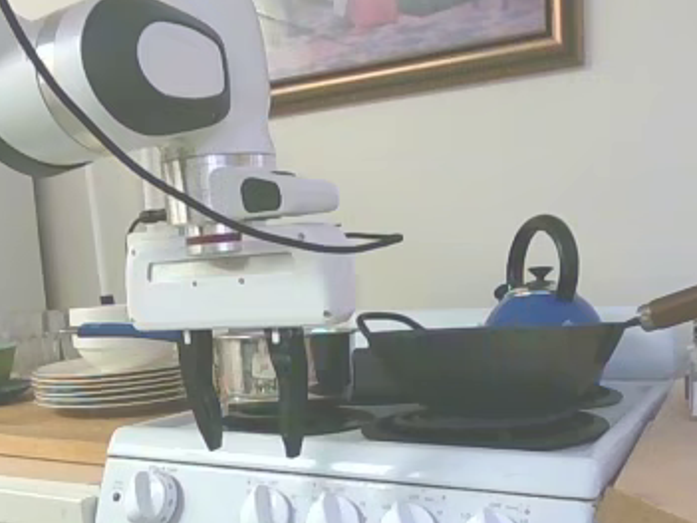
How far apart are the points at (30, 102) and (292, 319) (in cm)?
21.9
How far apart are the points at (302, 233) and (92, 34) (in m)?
0.175
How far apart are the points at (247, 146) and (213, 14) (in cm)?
8.8
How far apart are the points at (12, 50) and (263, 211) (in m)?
0.186
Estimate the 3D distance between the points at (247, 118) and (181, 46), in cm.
8.0
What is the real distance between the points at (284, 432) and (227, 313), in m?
0.100
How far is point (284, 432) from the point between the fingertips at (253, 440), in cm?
4.3
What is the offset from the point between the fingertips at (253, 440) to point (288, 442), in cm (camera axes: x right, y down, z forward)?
3.1, -0.1, -3.1
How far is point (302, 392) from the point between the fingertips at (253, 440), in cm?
6.2
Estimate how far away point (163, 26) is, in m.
0.479
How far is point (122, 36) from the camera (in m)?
0.462
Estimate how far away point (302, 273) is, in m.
0.553
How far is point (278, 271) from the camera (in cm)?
56.3
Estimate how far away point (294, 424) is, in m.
0.597
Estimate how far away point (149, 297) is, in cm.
62.9
